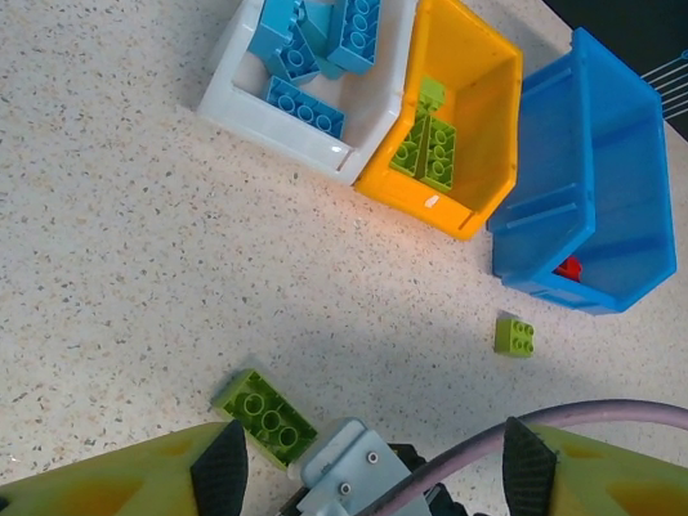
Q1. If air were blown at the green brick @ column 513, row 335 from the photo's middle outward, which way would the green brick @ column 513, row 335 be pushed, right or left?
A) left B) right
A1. B

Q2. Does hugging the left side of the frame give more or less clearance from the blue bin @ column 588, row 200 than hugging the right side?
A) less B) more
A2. B

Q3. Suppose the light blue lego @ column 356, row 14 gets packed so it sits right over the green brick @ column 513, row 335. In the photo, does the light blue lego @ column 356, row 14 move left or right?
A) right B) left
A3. A

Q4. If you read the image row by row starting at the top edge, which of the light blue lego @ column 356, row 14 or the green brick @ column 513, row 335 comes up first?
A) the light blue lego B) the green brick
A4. A

